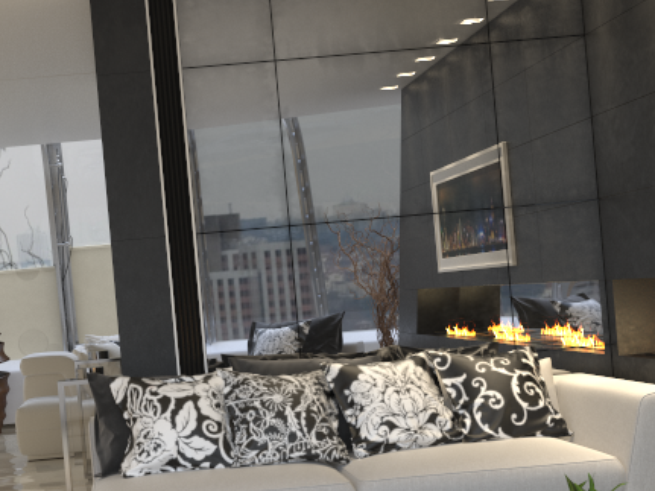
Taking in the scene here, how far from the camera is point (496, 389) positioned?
6610mm

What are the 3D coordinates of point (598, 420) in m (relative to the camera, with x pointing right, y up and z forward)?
(1.24, -0.81, 6.41)

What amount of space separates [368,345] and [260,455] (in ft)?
4.06

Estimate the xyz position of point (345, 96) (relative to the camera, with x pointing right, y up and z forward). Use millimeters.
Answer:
(89, 786, 7258)

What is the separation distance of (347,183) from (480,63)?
37.6 inches

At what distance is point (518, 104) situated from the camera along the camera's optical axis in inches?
291

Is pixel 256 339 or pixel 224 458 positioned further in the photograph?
pixel 256 339

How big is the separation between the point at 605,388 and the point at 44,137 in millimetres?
7622

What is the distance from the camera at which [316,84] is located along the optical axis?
7239 mm

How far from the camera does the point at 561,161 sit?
7.42 m

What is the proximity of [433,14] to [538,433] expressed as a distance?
90.2 inches

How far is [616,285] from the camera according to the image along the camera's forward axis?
733cm

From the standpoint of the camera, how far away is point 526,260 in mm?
7367

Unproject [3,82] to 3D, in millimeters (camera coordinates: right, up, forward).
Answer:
(-2303, 1166, 9483)

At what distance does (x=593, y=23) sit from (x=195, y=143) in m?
2.16

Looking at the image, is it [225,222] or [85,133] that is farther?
[85,133]

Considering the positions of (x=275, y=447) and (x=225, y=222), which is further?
(x=225, y=222)

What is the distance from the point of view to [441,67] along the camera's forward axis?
7.34 meters

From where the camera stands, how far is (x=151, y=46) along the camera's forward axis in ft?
23.3

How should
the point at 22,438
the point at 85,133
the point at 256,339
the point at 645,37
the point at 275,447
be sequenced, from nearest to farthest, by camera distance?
the point at 275,447 → the point at 645,37 → the point at 256,339 → the point at 22,438 → the point at 85,133

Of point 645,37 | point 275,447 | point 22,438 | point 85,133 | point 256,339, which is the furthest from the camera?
point 85,133

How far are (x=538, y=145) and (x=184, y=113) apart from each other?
189 cm

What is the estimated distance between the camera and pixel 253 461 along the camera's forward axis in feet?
20.3
